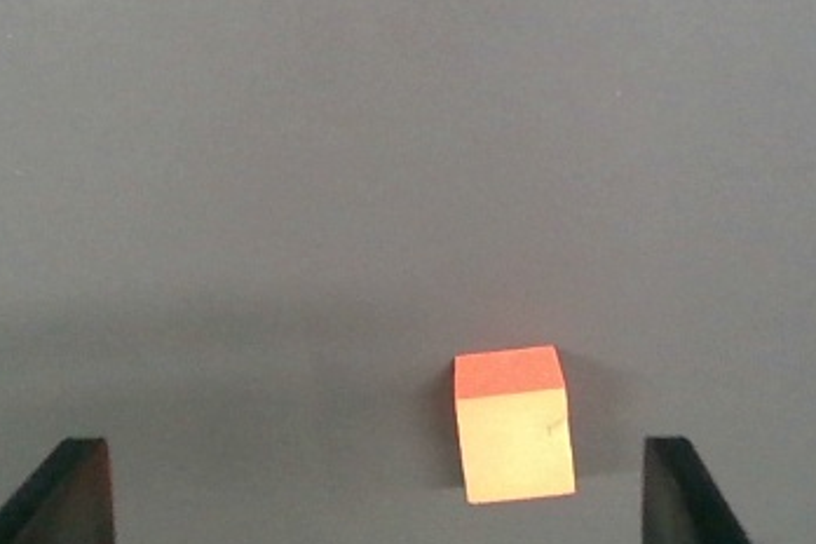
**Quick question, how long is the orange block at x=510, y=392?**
8.3cm

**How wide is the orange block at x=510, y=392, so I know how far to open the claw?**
5.9cm

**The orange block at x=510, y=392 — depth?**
50.1cm

